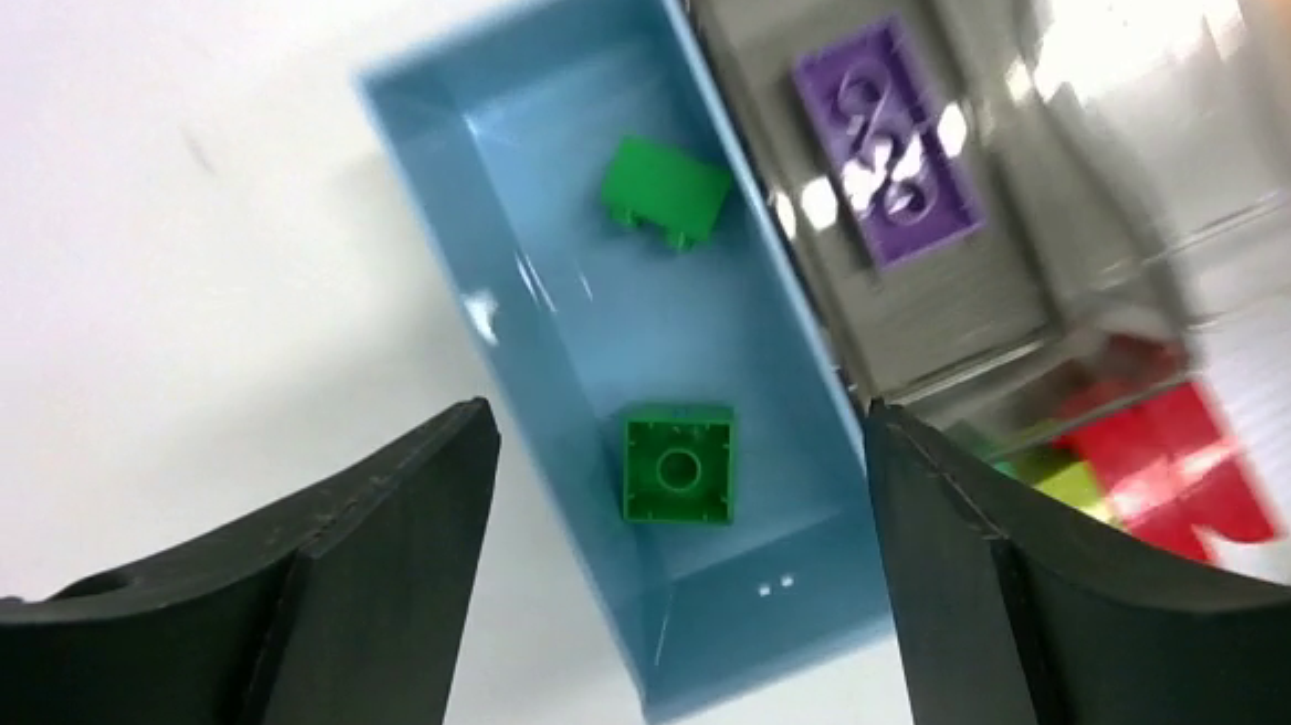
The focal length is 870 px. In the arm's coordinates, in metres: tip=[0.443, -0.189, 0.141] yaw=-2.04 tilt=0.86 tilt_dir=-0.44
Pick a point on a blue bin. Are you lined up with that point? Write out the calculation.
Blue bin: pixel (531, 301)
Going straight down, the gripper lands at: (707, 367)
Offset right in the image ≈ -0.051 m
Offset up in the image ≈ 0.021 m
Image right, in the arm's axes = (cos(yaw), sin(yaw)) = (cos(-2.04), sin(-2.04)) = (-0.452, -0.892)
Image up, in the arm's axes = (-sin(yaw), cos(yaw)) = (0.892, -0.452)
Move = offset right × image right + offset up × image up = -0.051 × (-0.452, -0.892) + 0.021 × (0.892, -0.452) = (0.042, 0.036) m
Goal = tip + move = (0.443, -0.189) + (0.042, 0.036) = (0.485, -0.153) m
Distance to move = √(0.042² + 0.036²) = 0.055 m
Lined up (within 0.02 m)? 0.055 ≥ 0.02, so no
